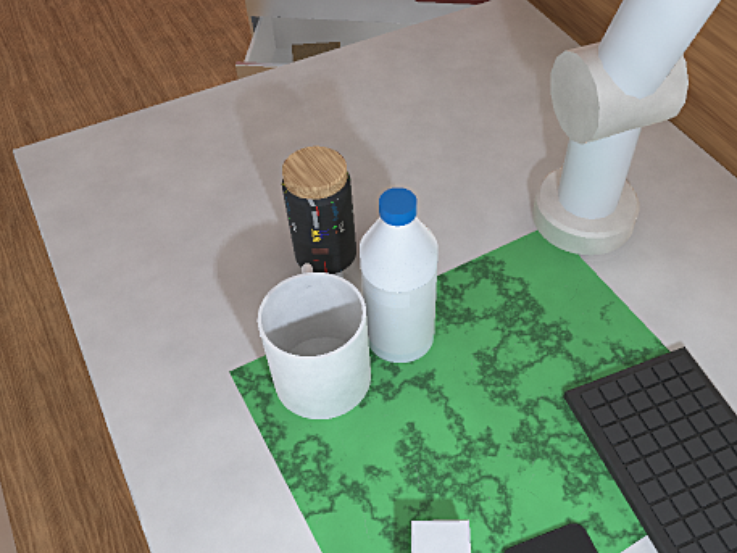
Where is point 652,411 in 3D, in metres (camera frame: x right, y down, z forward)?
(0.251, 0.120, 0.646)

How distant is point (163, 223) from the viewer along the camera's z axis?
2.759 feet

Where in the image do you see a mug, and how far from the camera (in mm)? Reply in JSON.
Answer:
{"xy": [316, 329], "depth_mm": 719}

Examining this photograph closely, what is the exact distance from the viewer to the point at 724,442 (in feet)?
2.05

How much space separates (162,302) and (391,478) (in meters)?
0.30

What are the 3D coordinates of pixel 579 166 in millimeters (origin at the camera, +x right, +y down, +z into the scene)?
(208, -108, 729)

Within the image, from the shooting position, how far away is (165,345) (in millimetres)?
737

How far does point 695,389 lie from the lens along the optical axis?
66.0 centimetres

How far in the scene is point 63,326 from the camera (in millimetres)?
1569

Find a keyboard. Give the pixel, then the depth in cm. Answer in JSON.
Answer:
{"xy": [736, 529], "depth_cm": 57.6}

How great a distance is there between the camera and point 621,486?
61.2 centimetres

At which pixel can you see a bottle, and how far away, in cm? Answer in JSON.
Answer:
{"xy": [399, 279], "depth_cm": 61.3}

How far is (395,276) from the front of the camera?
0.61 m

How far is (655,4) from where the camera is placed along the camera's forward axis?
1.806ft
